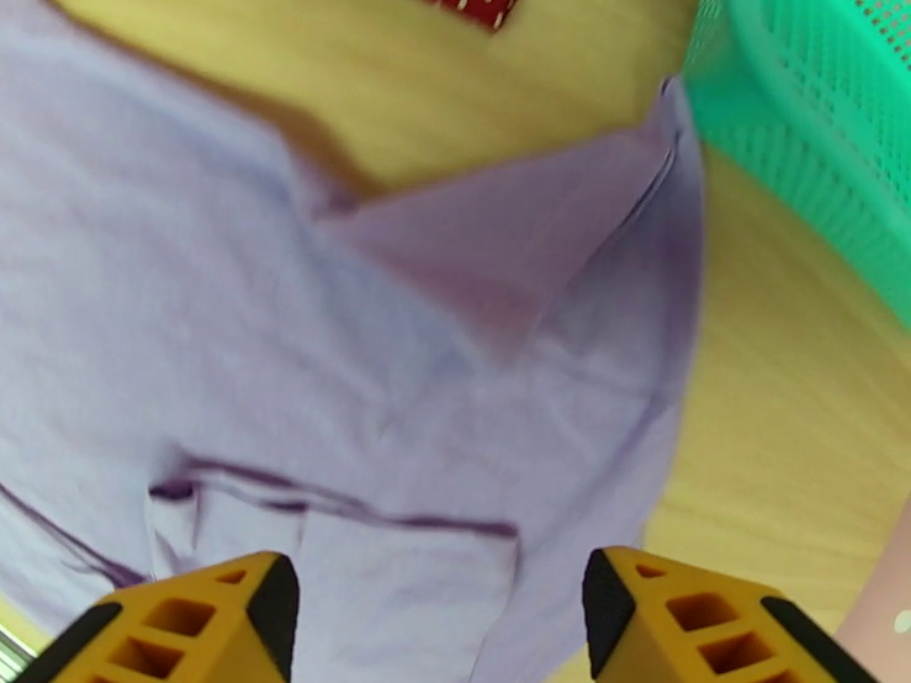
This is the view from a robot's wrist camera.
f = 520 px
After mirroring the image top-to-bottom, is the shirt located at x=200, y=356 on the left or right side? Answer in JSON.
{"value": "left"}
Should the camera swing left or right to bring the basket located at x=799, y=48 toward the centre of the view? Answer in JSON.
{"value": "right"}
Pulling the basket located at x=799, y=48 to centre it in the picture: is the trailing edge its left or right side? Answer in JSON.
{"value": "right"}
